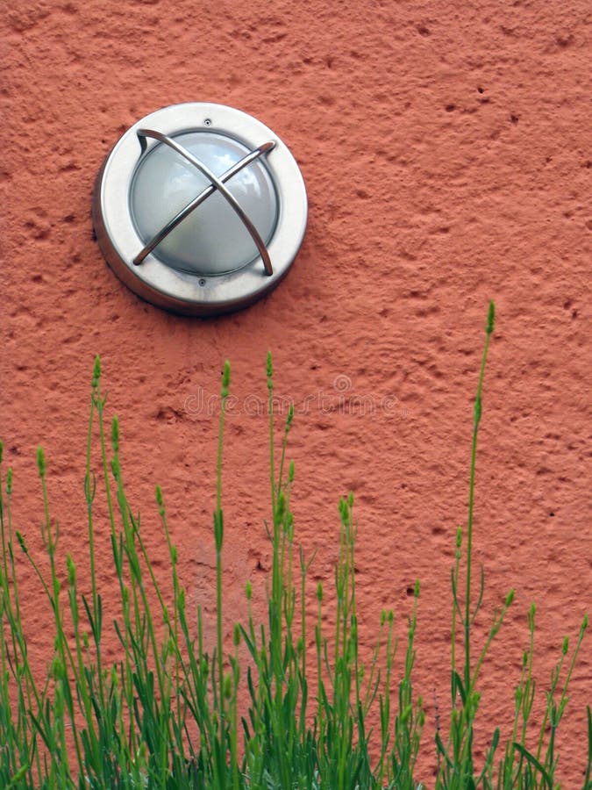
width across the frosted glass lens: 0.18 m
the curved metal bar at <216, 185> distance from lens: 1.86 m
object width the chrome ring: 0.26 m
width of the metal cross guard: 0.22 m
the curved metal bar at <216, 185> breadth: 0.01 m
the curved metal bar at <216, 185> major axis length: 0.22 m
